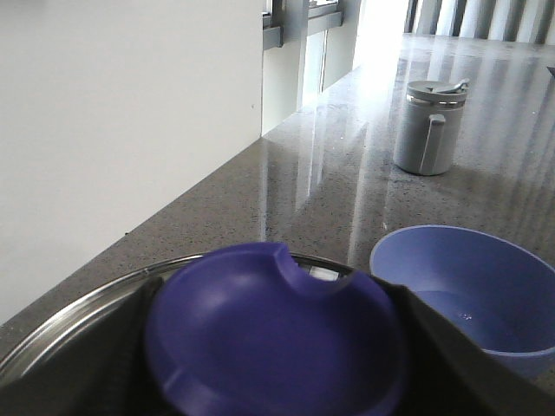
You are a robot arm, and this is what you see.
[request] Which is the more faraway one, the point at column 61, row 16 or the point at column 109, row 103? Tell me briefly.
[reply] The point at column 109, row 103 lies farther out.
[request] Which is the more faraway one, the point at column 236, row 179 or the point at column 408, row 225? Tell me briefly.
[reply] The point at column 236, row 179 lies farther out.
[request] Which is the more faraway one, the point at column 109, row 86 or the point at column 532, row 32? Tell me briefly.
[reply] The point at column 532, row 32 lies farther out.
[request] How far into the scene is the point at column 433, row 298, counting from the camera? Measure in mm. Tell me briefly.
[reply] 386 millimeters from the camera.
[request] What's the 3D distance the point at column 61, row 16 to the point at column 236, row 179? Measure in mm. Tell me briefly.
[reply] roughly 306 millimeters
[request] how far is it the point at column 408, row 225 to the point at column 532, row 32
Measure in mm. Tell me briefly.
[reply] About 1990 millimeters apart.
